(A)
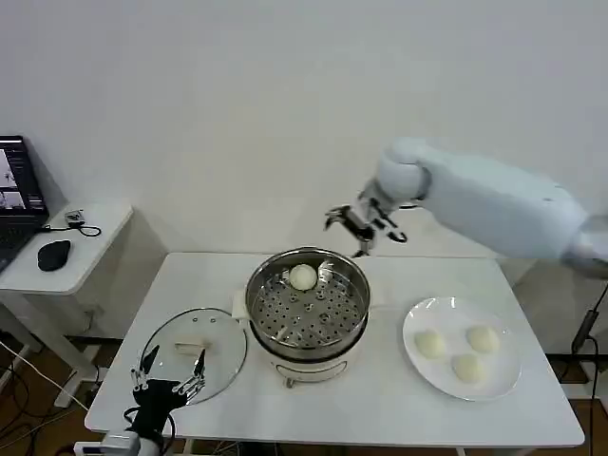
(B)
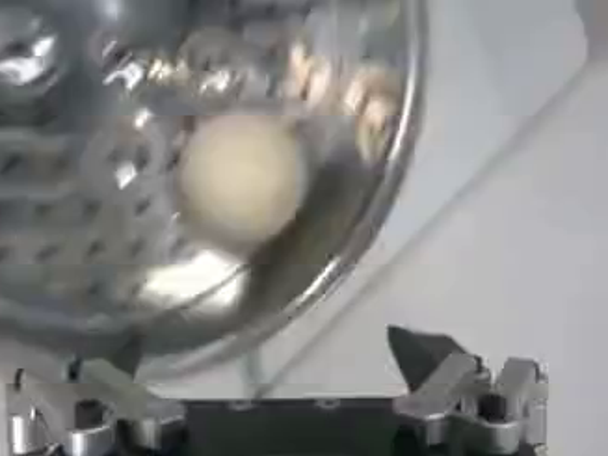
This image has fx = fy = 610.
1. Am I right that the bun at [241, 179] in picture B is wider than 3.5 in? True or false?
false
